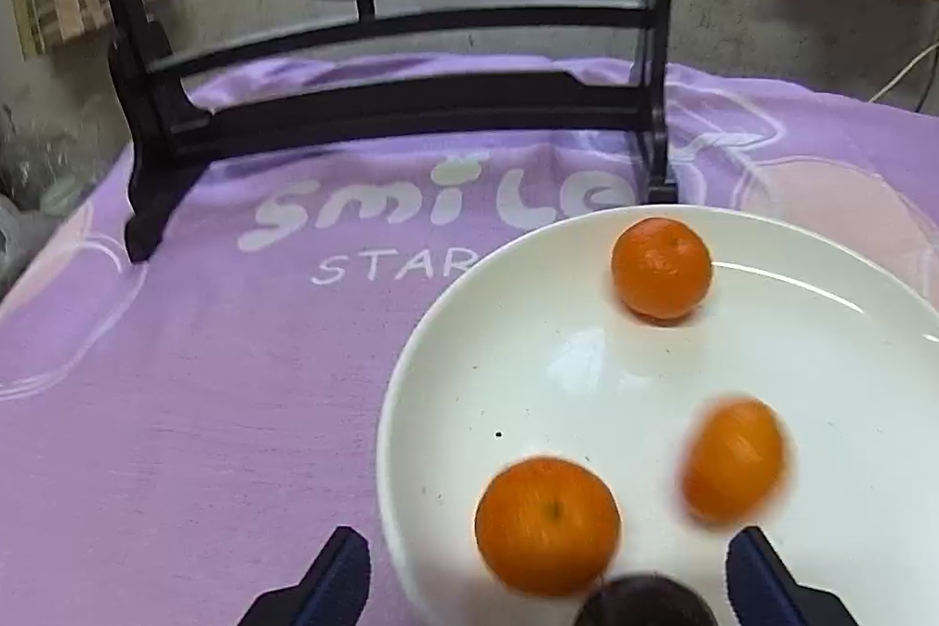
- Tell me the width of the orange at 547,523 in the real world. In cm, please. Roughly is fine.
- 4 centimeters.
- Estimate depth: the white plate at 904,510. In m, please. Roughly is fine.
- 0.20 meters.
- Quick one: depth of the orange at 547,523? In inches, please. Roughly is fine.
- 6 inches.
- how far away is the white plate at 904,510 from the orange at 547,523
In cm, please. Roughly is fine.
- 15 centimeters.
